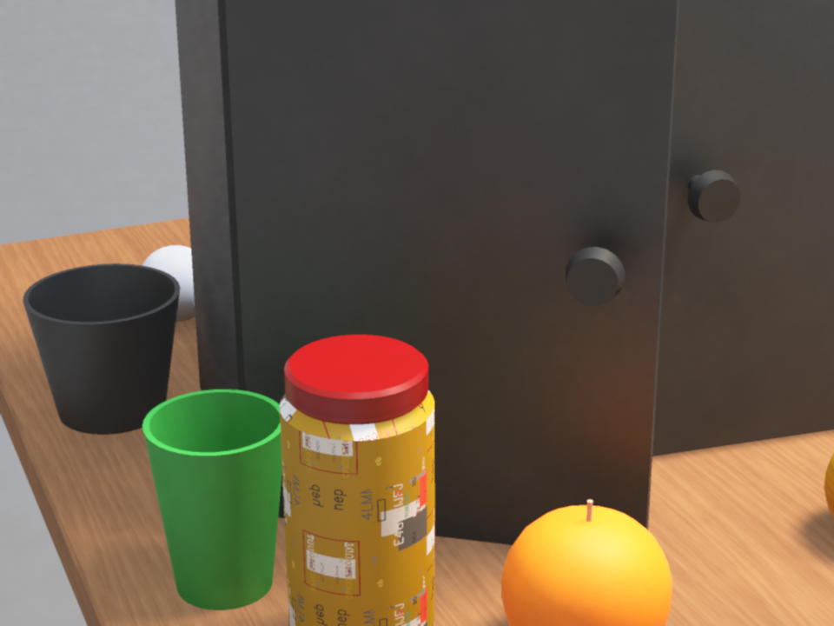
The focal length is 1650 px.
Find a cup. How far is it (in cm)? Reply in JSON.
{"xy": [107, 356], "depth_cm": 94.3}
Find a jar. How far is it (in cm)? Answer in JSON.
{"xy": [359, 483], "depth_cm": 69.5}
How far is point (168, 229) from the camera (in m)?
1.287
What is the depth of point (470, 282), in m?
0.801
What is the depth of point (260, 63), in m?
0.781
